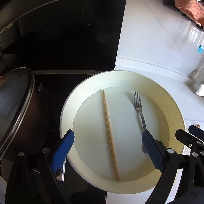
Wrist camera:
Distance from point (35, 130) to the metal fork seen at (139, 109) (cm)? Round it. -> About 25cm, straight-line.
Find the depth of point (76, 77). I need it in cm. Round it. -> Point (76, 77) sits about 34cm away.
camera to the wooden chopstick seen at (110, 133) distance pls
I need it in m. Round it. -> Estimated at 0.21m.
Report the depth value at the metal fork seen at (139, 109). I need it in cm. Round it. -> Approximately 25cm.
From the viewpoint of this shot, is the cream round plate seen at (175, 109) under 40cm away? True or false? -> True
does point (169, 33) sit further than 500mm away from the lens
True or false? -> False
